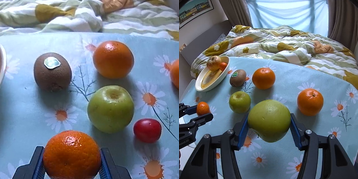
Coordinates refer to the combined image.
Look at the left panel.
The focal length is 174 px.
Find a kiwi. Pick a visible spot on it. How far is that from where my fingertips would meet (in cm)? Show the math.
Where the fingertips would meet: pixel (72, 153), depth ≈ 13.1 cm
Kiwi: pixel (53, 72), depth ≈ 20.9 cm
Forward = object depth - fingertip depth = 20.9 - 13.1 = 7.8 cm
Right of the fingertips ≈ -2.4 cm
Down from the fingertips ≈ -7.8 cm
Straight-line distance = sqrt(forward^2 + right^2 + down^2) = sqrt(7.8^2 + (-2.4)^2 + (-7.8)^2) = 11.3 cm
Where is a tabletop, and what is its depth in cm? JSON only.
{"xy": [6, 133], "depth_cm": 20.0}
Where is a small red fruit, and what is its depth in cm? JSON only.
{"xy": [147, 130], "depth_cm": 18.6}
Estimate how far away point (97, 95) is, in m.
0.185
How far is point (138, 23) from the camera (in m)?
0.685
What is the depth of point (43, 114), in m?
0.216
